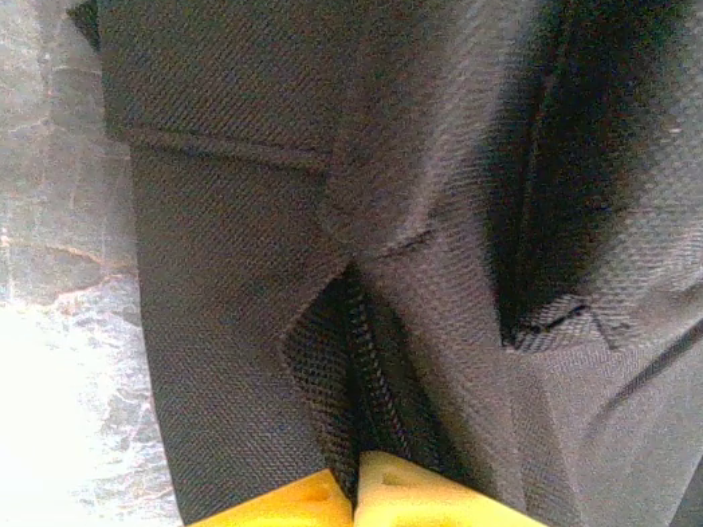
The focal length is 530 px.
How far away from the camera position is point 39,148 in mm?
128

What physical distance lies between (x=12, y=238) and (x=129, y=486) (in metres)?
0.09

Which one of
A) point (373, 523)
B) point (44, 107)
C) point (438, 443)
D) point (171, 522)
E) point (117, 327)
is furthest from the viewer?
point (171, 522)

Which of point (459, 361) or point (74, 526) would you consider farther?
point (74, 526)

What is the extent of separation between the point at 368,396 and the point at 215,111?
2.42 inches

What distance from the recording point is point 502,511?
0.07m

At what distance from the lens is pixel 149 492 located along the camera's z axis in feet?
0.56

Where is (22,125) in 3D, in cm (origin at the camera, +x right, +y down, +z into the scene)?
(-7.8, -3.3, 12.5)

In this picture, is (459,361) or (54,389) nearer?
(459,361)

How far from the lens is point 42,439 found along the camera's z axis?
0.478ft

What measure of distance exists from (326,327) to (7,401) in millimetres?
106

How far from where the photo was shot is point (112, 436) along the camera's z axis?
0.519 feet

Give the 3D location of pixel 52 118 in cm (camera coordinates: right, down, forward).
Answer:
(-7.2, -3.5, 12.8)

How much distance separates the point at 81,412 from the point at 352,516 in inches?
4.50

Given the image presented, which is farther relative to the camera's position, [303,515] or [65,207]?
[65,207]

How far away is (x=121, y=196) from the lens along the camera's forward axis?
14.2cm

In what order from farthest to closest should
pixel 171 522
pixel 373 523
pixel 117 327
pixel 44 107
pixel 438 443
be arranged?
pixel 171 522 > pixel 117 327 > pixel 44 107 > pixel 438 443 > pixel 373 523

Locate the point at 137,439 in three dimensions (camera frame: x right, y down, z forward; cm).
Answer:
(-6.8, 5.6, 16.4)

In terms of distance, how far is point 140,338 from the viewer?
0.513 feet

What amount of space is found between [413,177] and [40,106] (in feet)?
0.33

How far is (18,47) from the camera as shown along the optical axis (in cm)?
12.0

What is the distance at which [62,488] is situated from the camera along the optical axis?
153mm

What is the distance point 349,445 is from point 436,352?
0.02 meters
